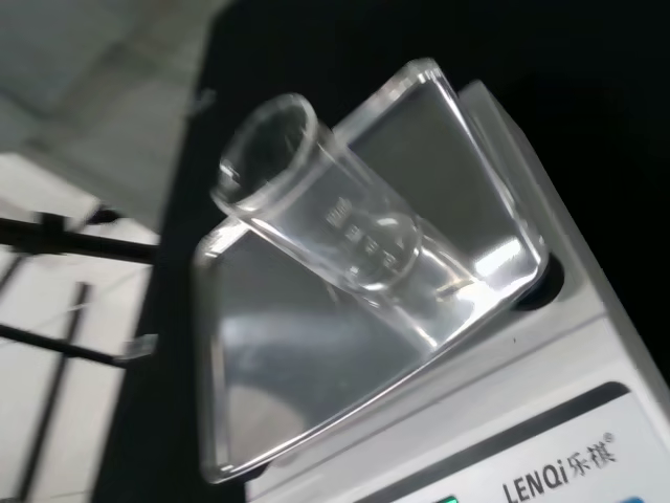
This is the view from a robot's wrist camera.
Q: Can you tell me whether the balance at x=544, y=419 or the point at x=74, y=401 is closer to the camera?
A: Going with the balance at x=544, y=419.
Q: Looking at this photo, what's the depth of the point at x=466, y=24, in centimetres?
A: Depth: 38.9 centimetres.
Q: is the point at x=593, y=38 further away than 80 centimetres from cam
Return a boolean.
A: false
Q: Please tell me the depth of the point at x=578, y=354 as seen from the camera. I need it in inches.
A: Maybe 9.3 inches.
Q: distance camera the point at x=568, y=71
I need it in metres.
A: Close to 0.319 metres.
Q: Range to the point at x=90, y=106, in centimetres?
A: It's roughly 117.2 centimetres from the lens.
